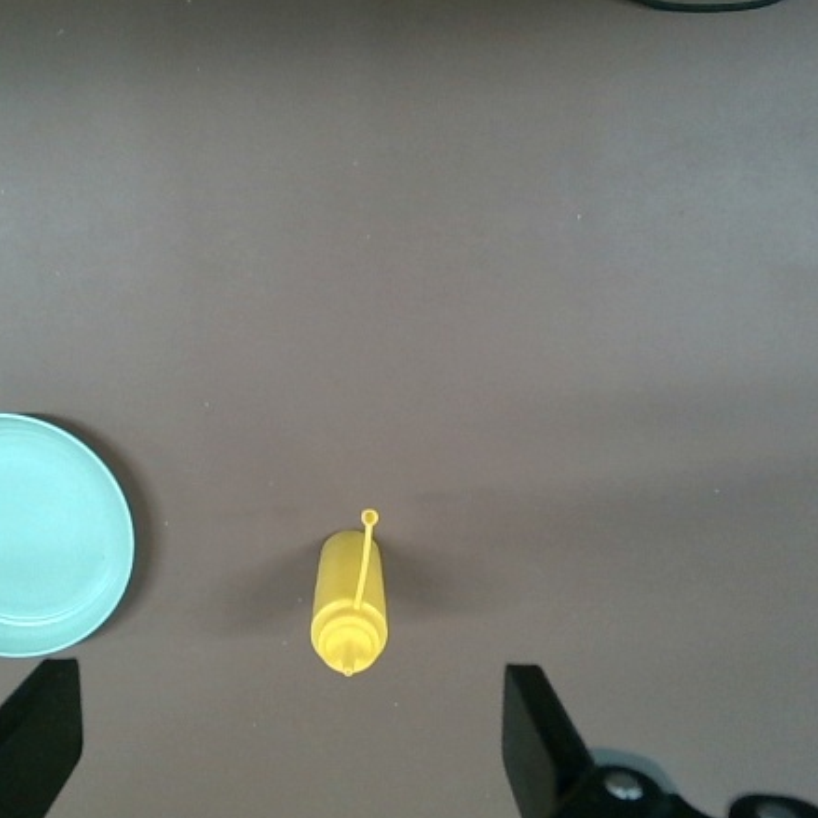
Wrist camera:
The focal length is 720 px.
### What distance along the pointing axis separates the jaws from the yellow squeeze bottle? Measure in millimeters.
274mm

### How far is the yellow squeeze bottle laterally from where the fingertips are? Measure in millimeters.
right: 16mm

